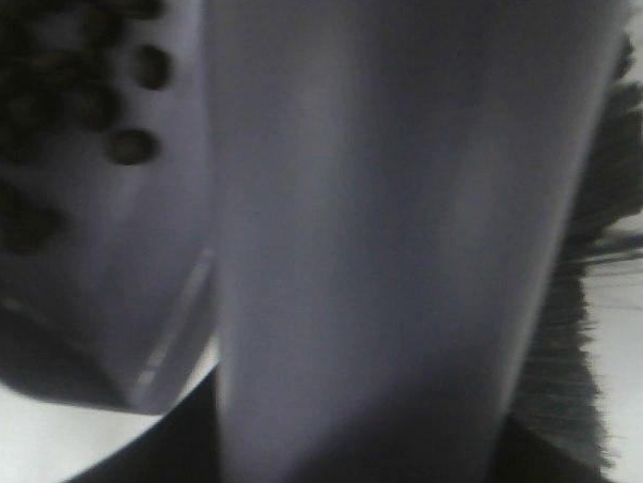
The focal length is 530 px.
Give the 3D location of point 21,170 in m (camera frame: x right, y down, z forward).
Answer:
(-0.067, -0.016, 0.121)

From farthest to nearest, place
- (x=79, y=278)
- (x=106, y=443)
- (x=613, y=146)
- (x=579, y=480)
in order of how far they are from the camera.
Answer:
(x=106, y=443) > (x=79, y=278) > (x=613, y=146) > (x=579, y=480)

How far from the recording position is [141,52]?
0.360 feet

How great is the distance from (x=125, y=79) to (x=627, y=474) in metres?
0.152

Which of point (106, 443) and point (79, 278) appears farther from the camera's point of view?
point (106, 443)

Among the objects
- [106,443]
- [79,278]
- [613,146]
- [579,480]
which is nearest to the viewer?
[579,480]

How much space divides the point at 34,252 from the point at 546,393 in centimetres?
12.7

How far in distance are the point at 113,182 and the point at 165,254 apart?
2.0 cm

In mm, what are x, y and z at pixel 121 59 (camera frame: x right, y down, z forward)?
(-41, -38, 111)

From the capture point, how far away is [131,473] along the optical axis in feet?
0.217

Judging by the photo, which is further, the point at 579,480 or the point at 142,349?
the point at 142,349

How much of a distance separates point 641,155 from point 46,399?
6.01 inches

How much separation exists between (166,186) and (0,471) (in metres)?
0.106

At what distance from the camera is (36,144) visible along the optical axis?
0.387 feet

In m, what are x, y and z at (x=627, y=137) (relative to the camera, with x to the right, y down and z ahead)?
(0.061, -0.021, 0.107)

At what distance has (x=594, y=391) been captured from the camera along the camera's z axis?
12.9 centimetres

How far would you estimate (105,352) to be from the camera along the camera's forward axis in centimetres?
13.8

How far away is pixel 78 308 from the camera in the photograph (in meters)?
0.134

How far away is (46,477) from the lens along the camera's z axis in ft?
0.515

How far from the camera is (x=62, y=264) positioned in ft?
0.425

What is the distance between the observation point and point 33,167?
12.0 centimetres

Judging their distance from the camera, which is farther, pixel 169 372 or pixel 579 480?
pixel 169 372
